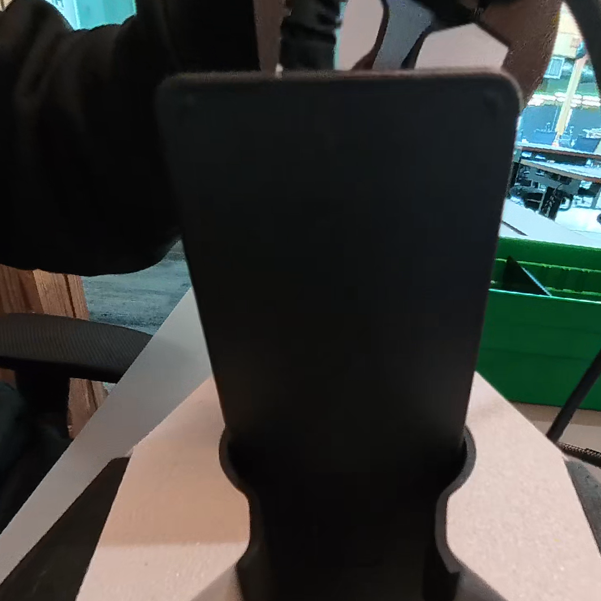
| Euclidean distance pixel 285,577 to pixel 59,171 (cm) | 31 |
| nearest to cam (pixel 216,561|pixel 11,364) | pixel 216,561 |
| pixel 592,46 ↔ pixel 11,364 distance (cm) | 52 |
| z offset pixel 59,171 from pixel 285,577 (cm) | 24 |
| distant one of pixel 45,368, pixel 592,46 | pixel 45,368 |
